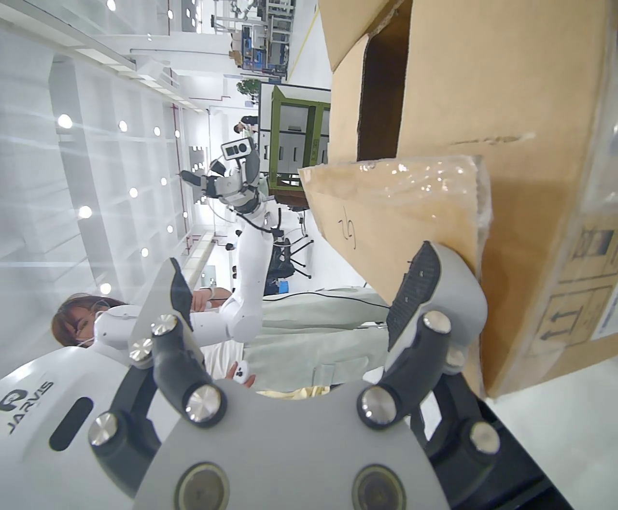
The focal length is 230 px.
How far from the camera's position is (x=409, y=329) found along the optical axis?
0.07 meters

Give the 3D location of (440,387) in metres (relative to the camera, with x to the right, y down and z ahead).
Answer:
(0.047, 0.047, 0.074)

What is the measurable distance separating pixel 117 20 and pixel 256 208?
5937 millimetres

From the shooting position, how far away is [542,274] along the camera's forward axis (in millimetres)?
82

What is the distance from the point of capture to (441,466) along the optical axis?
5.3cm

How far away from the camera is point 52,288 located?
3329 millimetres

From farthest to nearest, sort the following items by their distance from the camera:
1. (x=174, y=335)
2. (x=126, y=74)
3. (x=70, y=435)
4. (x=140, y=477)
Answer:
(x=126, y=74) → (x=70, y=435) → (x=174, y=335) → (x=140, y=477)

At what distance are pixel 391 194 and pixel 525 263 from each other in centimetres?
7.2

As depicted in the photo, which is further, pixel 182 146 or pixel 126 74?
pixel 182 146

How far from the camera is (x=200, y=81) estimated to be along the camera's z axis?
5.41 m

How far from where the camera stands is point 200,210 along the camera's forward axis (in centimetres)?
638.4

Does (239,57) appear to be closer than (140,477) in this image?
No

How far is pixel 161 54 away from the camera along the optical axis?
14.161ft

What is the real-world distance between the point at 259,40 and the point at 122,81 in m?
2.80

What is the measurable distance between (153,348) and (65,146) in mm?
5127

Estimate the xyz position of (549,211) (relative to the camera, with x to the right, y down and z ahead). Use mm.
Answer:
(93, -13, 79)

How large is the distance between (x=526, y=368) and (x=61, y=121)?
524.1 centimetres

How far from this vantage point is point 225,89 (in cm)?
542.7

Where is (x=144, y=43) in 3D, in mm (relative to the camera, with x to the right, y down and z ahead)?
(-3056, -3957, 4118)

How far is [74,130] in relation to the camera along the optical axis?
3427mm

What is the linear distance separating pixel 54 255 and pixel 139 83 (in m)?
3.96

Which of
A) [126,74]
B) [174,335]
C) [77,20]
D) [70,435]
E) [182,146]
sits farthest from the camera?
[182,146]

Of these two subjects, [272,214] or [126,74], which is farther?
[126,74]
